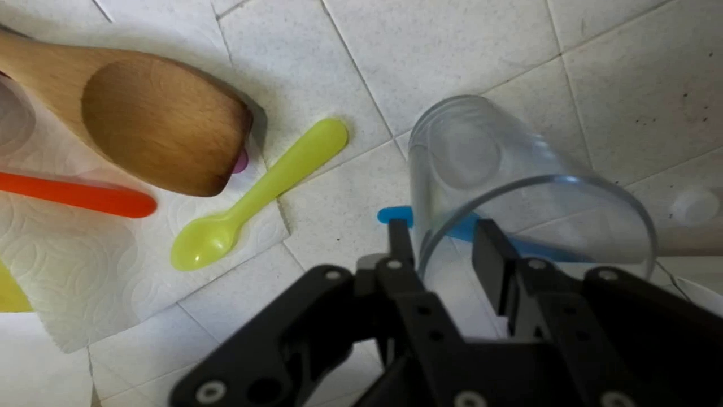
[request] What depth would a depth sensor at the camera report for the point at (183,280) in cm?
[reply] 30.9
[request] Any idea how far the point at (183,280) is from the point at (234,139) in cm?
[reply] 13.0
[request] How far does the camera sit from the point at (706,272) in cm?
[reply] 27.0
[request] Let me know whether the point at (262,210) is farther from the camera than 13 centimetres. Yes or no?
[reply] Yes.
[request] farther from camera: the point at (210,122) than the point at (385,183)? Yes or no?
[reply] No.
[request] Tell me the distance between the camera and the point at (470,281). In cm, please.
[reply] 32.9
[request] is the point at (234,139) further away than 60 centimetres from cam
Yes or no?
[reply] No.
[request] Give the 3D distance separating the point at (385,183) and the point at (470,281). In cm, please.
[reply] 11.2
